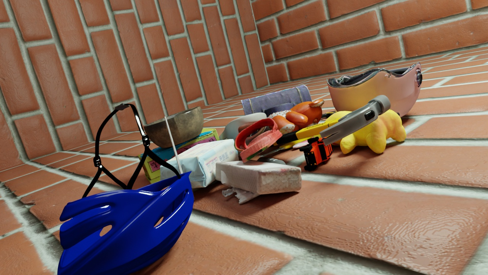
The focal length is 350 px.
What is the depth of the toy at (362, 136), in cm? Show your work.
Endpoints: (326, 121), (401, 119)
Physical size ≈ 16.9 cm
Size in the image = √((401 − 326)² + (121 − 119)²) = 75 px
Distance = focal length × physical size / size in the image = 350 × 16.9 / 75 = 78.9 cm
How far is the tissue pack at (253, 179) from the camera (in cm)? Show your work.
Endpoints: (215, 178), (300, 170)
Physical size ≈ 16.4 cm
Size in the image = √((300 − 215)² + (178 − 170)²) = 85 px
Distance = focal length × physical size / size in the image = 350 × 16.4 / 85 = 67.5 cm
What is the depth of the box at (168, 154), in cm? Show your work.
Endpoints: (145, 175), (214, 128)
Physical size ≈ 23.6 cm
Size in the image = √((214 − 145)² + (175 − 128)²) = 83 px
Distance = focal length × physical size / size in the image = 350 × 23.6 / 83 = 99.5 cm
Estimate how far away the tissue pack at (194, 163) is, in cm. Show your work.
Endpoints: (160, 180), (234, 141)
Physical size ≈ 18.8 cm
Size in the image = √((234 − 160)² + (180 − 141)²) = 84 px
Distance = focal length × physical size / size in the image = 350 × 18.8 / 84 = 78.3 cm
